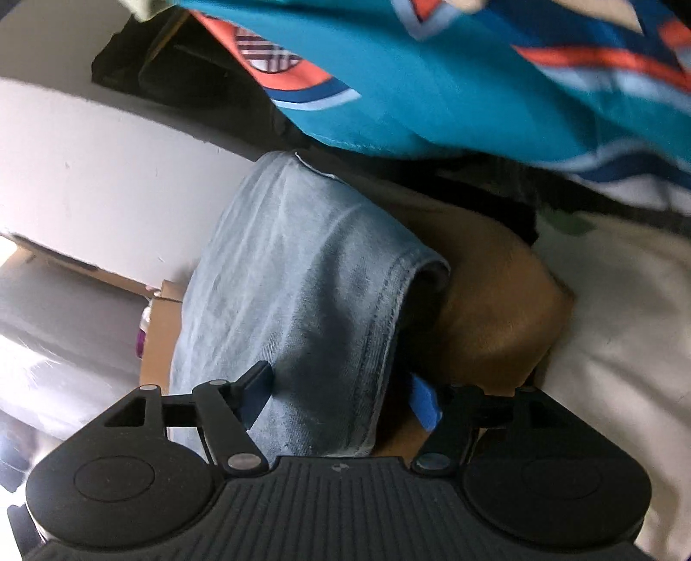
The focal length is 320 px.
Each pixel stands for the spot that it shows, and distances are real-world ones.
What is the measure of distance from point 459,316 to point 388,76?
112 mm

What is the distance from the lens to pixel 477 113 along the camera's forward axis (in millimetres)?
117

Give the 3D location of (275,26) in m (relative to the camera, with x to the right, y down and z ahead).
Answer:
(-0.030, -0.121, 0.107)

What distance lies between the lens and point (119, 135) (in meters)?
0.325

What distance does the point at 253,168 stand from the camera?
323mm

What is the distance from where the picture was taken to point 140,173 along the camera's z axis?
365 mm

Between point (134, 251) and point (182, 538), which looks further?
point (134, 251)

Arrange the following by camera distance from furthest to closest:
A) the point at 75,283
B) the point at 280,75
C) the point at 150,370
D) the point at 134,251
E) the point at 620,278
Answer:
the point at 75,283, the point at 150,370, the point at 134,251, the point at 280,75, the point at 620,278

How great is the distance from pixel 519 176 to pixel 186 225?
41.9 centimetres

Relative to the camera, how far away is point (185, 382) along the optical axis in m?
0.251

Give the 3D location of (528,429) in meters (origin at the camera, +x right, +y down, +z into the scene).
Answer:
(0.044, 0.032, 0.062)

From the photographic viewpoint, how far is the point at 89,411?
659mm

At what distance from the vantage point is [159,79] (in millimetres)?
397

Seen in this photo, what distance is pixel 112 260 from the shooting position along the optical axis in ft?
1.362

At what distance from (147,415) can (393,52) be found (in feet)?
0.500

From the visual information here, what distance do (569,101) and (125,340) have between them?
88.9 cm

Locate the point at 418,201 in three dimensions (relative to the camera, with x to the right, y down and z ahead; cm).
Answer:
(4.0, -4.8, 16.2)

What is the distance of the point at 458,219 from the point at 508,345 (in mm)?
62

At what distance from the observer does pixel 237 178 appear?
41.0 centimetres

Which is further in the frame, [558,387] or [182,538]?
[558,387]

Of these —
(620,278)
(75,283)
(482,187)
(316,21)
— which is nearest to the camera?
(316,21)

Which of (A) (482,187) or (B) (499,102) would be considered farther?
(A) (482,187)

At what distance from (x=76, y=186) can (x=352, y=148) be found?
420 millimetres
